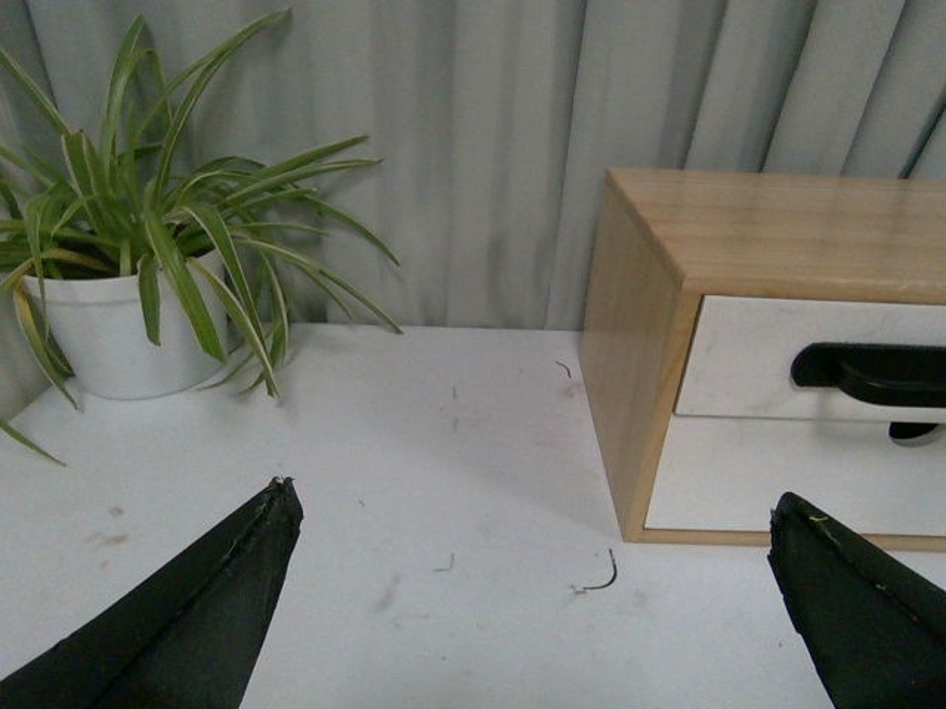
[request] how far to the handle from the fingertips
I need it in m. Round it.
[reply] 0.32 meters.
